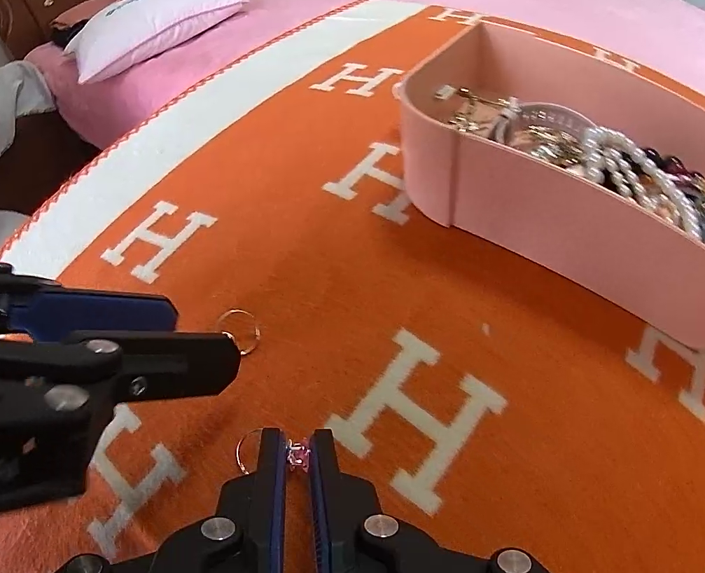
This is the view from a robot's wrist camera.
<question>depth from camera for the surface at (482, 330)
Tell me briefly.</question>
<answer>About 14.8 centimeters.</answer>
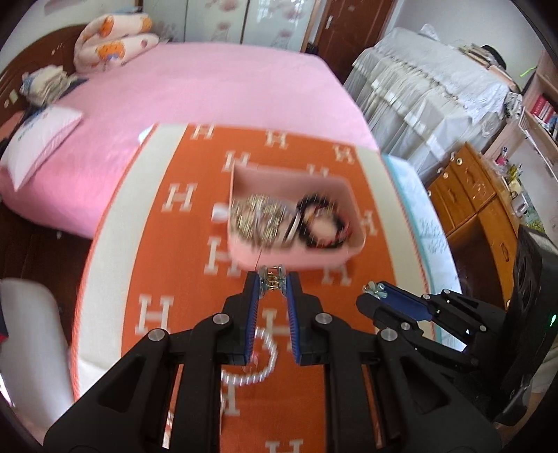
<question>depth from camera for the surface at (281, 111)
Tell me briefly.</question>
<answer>About 74.5 centimeters.</answer>
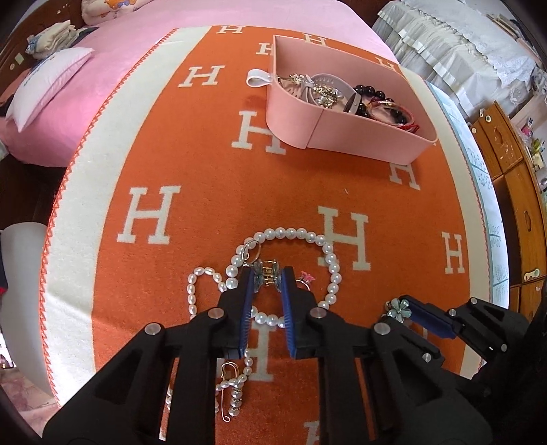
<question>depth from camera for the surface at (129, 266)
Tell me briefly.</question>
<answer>About 12.4 centimeters.</answer>
